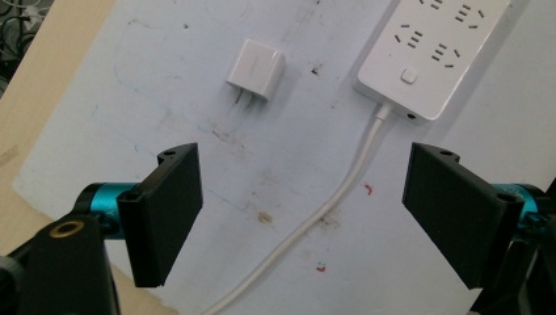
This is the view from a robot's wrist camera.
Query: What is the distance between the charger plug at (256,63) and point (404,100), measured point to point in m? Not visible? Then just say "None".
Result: 0.146
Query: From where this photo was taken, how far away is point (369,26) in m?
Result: 0.299
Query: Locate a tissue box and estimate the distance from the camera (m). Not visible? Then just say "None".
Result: None
